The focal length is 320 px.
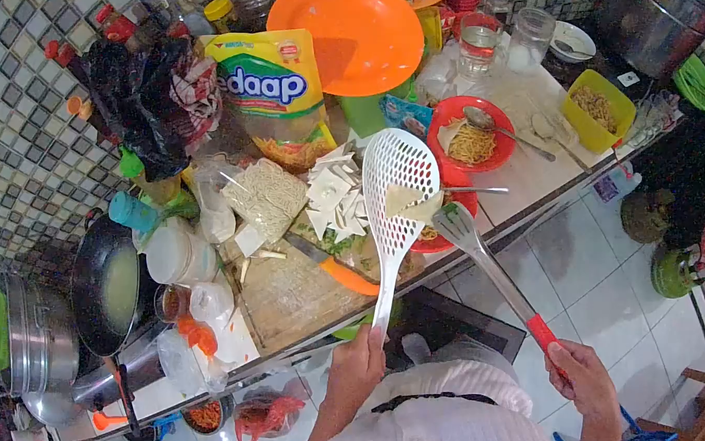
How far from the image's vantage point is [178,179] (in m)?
0.52

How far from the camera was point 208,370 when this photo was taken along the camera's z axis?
1.547 feet

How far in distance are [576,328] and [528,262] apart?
41.0cm

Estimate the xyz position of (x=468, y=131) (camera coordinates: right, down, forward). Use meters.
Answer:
(0.190, -0.152, 0.499)

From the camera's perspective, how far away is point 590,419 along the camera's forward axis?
227 mm

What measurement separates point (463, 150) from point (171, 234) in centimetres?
49.9

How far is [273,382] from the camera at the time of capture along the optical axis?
4.371ft

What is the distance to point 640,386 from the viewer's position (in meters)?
0.97

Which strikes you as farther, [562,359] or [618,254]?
[618,254]

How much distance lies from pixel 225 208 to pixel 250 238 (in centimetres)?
6.8

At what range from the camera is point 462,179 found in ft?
1.60

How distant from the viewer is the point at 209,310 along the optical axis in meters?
0.48

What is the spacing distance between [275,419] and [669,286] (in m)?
1.94

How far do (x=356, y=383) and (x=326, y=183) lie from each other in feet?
0.93

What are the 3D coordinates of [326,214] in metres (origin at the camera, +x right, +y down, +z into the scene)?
(-0.040, -0.009, 0.503)

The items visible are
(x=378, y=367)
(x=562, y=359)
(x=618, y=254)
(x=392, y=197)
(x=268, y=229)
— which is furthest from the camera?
(x=618, y=254)

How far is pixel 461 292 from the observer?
4.261ft

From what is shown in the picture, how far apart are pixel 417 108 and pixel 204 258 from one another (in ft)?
1.41

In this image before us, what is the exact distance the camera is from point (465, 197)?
47.0 cm

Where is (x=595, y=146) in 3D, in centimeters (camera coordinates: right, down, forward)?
(50.8, -16.9, 52.3)

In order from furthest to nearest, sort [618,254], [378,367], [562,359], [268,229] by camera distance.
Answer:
[618,254]
[268,229]
[378,367]
[562,359]

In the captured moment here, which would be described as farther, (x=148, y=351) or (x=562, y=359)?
(x=148, y=351)
